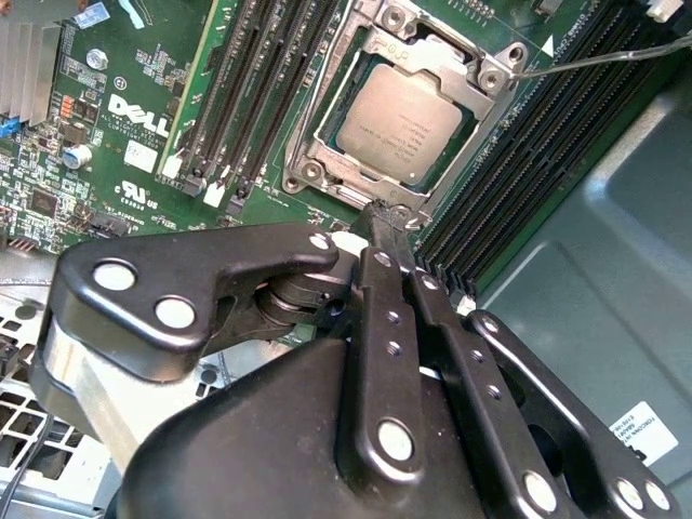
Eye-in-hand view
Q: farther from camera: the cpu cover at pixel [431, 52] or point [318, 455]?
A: The cpu cover at pixel [431, 52]
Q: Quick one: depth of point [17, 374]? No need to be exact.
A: 23 cm
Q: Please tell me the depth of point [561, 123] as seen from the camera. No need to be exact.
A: 19 cm
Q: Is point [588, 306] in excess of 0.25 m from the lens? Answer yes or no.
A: No
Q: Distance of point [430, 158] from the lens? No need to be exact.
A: 19 cm
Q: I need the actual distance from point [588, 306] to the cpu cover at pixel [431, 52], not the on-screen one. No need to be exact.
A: 12 cm
